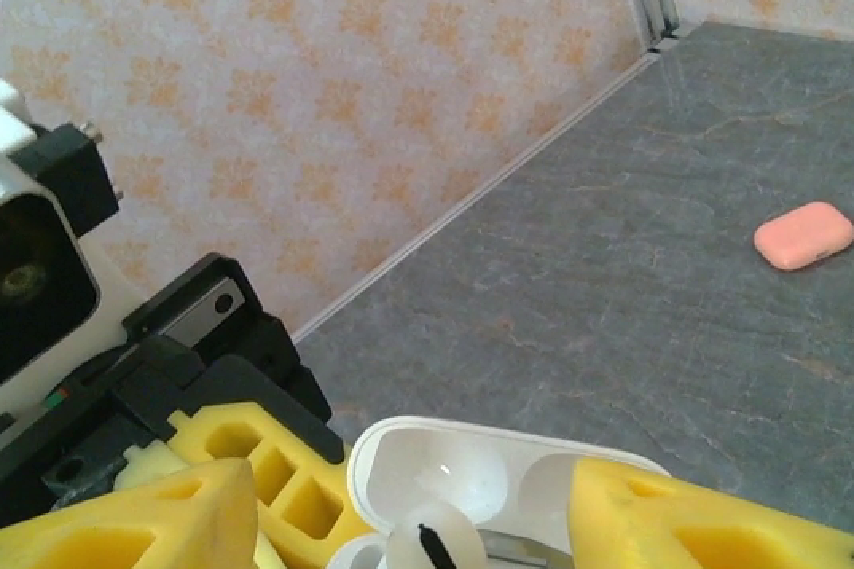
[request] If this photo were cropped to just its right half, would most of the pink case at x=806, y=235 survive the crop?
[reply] yes
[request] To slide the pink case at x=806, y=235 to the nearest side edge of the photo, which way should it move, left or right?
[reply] right
